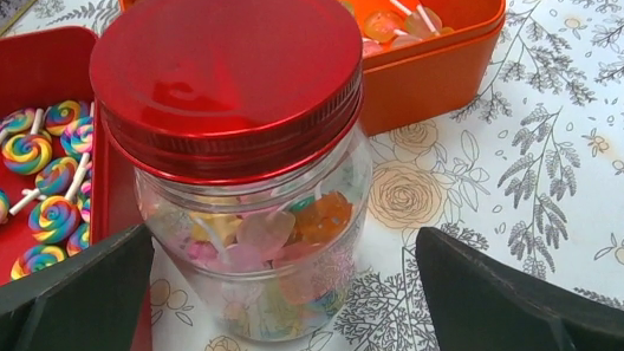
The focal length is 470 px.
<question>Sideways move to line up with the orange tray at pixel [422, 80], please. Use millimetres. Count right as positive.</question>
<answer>67</answer>
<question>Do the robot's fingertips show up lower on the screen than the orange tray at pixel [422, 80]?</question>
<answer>yes</answer>
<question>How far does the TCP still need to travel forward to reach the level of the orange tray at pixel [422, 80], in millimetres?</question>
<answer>104</answer>
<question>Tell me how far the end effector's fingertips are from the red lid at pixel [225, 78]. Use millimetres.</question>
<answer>67</answer>
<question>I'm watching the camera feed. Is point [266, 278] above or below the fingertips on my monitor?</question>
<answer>below</answer>
